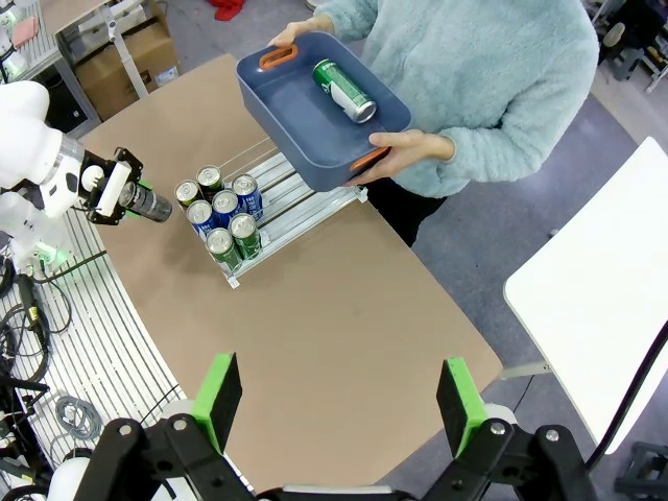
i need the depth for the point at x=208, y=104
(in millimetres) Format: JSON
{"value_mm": 967}
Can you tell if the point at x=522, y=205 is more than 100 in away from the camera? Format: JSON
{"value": false}
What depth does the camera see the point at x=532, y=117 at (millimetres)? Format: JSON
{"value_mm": 585}
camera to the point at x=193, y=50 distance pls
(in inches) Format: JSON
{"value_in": 85.8}
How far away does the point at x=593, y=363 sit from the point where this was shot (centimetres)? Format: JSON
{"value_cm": 78.7}
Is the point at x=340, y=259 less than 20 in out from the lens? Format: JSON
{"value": false}
